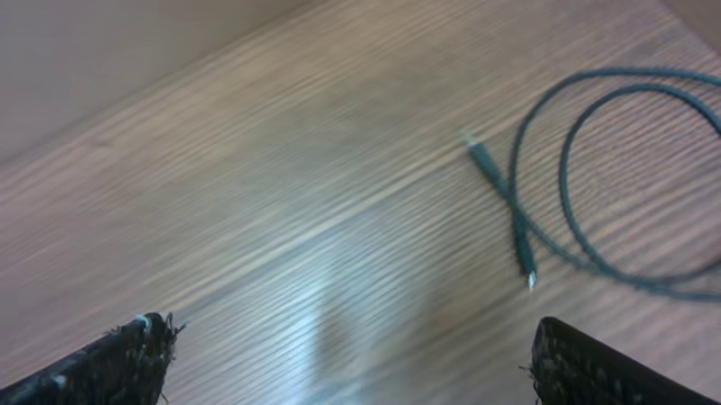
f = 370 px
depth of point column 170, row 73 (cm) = 27
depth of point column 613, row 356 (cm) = 7
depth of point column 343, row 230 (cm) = 23
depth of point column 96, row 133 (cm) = 26
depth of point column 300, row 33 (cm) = 27
